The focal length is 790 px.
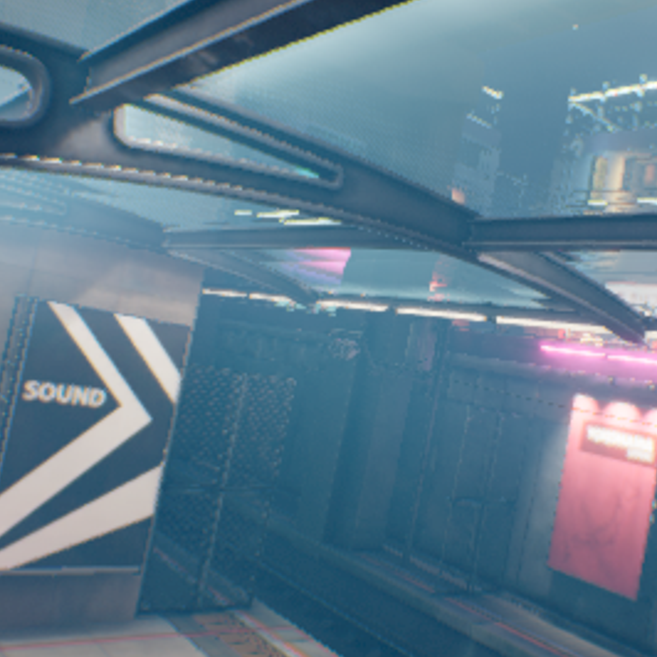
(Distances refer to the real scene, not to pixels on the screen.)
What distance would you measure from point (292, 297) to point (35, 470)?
5.12m

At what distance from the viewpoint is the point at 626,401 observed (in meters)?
19.0

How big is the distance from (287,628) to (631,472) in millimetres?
8471

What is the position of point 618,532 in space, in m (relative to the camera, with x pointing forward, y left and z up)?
(17.83, -6.87, -4.78)

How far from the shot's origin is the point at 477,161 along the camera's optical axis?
166 ft

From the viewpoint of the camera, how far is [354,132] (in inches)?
963

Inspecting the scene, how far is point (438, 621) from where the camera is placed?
19333mm

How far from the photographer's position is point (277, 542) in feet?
83.8

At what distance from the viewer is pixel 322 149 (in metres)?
6.42

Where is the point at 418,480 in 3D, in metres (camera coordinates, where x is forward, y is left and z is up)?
(22.61, -2.73, -4.38)

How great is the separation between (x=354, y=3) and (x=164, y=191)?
493 inches

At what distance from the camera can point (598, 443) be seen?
1868 centimetres

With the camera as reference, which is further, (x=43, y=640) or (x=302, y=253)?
(x=302, y=253)

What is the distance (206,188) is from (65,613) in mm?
11261

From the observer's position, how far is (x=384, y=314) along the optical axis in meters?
23.9

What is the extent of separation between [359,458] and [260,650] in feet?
31.0

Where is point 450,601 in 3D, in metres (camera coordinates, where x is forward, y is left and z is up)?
(19.72, -3.20, -6.88)

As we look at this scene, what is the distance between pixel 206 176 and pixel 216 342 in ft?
105

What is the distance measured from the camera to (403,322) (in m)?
23.9
